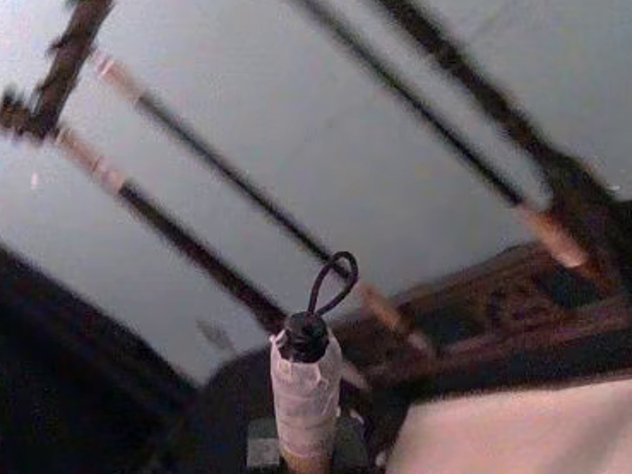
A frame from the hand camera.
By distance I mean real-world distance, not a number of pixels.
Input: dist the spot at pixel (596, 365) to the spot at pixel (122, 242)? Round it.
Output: Around 25 in.
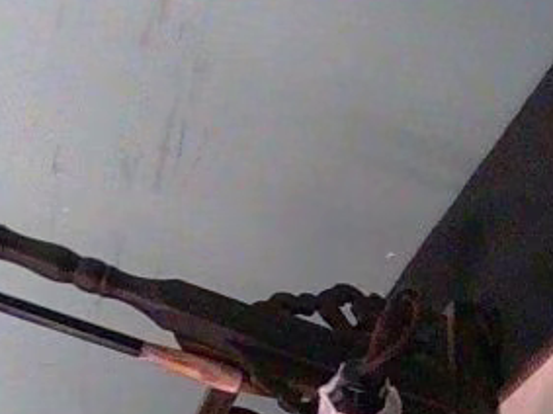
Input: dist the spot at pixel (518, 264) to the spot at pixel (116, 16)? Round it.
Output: Around 9 in.
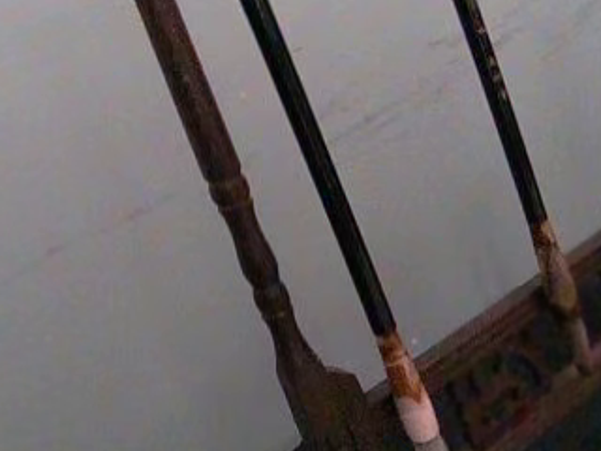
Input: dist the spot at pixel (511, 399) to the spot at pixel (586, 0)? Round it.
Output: Around 12 in.
